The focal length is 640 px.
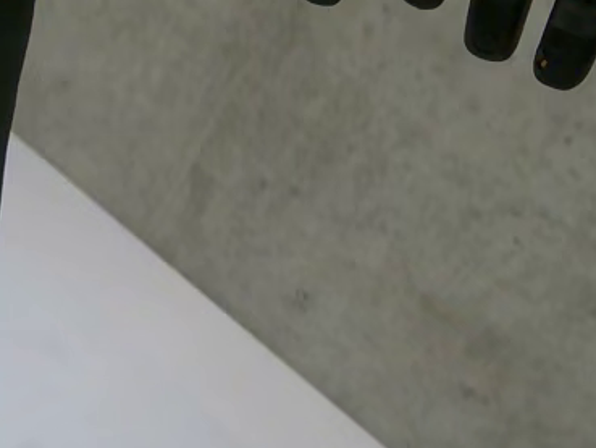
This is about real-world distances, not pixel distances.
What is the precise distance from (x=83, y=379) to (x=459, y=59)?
0.471m

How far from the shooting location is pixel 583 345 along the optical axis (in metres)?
0.610

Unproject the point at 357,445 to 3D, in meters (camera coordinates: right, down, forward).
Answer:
(0.063, 0.235, 0.672)

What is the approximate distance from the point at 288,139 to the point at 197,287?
0.209m

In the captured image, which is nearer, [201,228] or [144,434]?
[144,434]

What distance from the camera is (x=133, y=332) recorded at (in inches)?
25.52

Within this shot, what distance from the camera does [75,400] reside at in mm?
546

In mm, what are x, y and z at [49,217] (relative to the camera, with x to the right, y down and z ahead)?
(-290, -7, 740)

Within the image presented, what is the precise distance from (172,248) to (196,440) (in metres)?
0.271

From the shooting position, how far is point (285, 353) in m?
0.730

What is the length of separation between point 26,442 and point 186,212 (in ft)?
1.113

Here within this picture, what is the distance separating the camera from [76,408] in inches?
21.29

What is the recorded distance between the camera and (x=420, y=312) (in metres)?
0.668

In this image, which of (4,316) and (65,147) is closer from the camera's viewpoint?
(4,316)

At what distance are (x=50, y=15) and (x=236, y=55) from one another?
281mm

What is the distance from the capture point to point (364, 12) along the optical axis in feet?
2.195

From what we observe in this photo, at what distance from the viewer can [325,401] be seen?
70.6 cm

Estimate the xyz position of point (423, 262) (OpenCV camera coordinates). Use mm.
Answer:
(131, 40, 664)

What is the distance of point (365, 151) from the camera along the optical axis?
679mm

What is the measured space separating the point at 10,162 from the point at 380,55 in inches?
18.75
